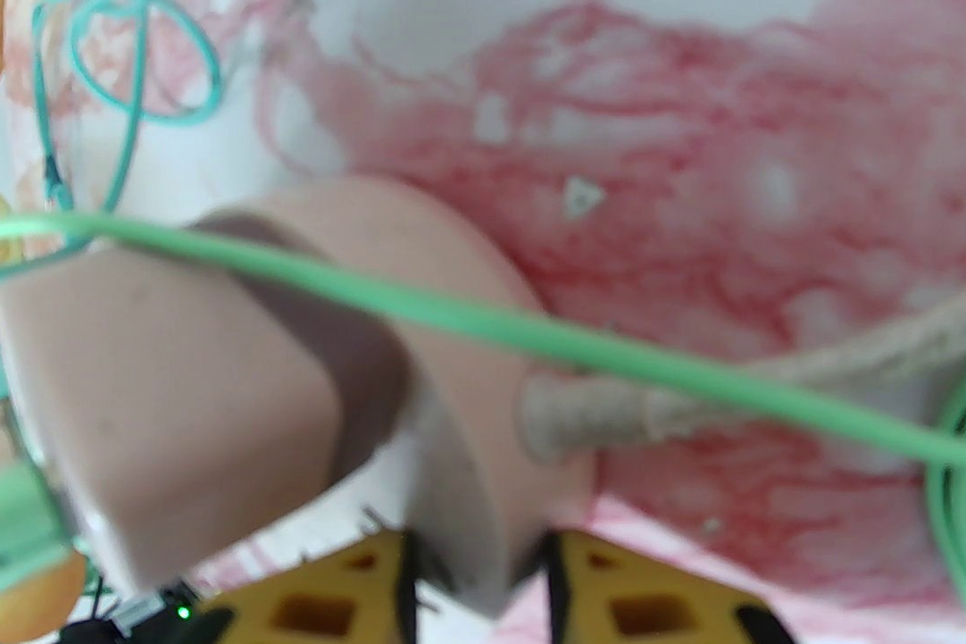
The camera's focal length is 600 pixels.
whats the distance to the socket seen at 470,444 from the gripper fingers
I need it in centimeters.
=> 2.9 cm.
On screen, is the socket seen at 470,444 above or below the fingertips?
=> Above.
